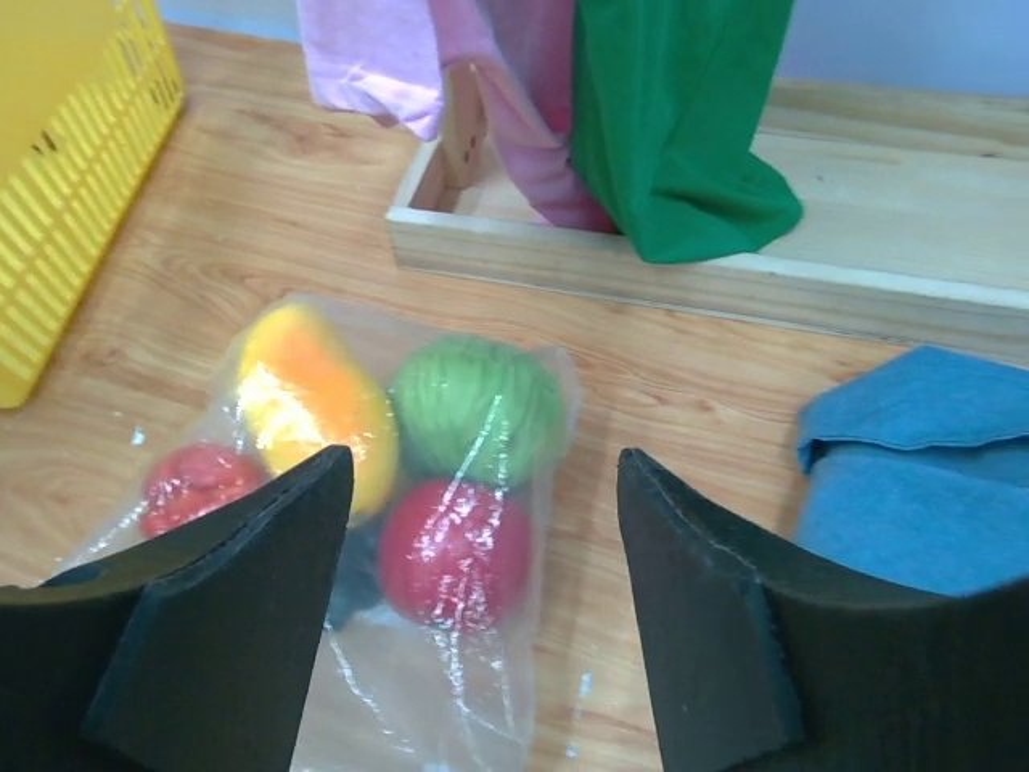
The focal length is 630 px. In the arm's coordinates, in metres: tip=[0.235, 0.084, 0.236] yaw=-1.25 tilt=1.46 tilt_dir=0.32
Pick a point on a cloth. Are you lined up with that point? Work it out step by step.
Cloth: pixel (912, 449)
Spot straight below the gripper: (505, 652)
Offset right in the image ≈ 0.215 m
Offset up in the image ≈ 0.087 m
Image right, in the arm's axes = (cos(yaw), sin(yaw)) = (cos(-1.25), sin(-1.25)) = (0.315, -0.949)
Image up, in the arm's axes = (-sin(yaw), cos(yaw)) = (0.949, 0.315)
Move = offset right × image right + offset up × image up = 0.215 × (0.315, -0.949) + 0.087 × (0.949, 0.315) = (0.150, -0.177) m
Target = tip + move = (0.235, 0.084) + (0.150, -0.177) = (0.385, -0.093) m
Length of the move = √(0.150² + (-0.177)²) = 0.232 m
Lined up (within 0.02 m)? 0.232 ≥ 0.02, so no
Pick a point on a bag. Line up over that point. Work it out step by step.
Bag: pixel (455, 425)
Spot straight below the gripper: (505, 652)
Offset right in the image ≈ -0.023 m
Offset up in the image ≈ 0.089 m
Image right, in the arm's axes = (cos(yaw), sin(yaw)) = (cos(-1.25), sin(-1.25)) = (0.315, -0.949)
Image up, in the arm's axes = (-sin(yaw), cos(yaw)) = (0.949, 0.315)
Move = offset right × image right + offset up × image up = -0.023 × (0.315, -0.949) + 0.089 × (0.949, 0.315) = (0.077, 0.050) m
Target = tip + move = (0.235, 0.084) + (0.077, 0.050) = (0.312, 0.134) m
Length of the move = √(0.077² + 0.050²) = 0.092 m
Lined up before the move (within 0.02 m)? 0.092 ≥ 0.02, so no
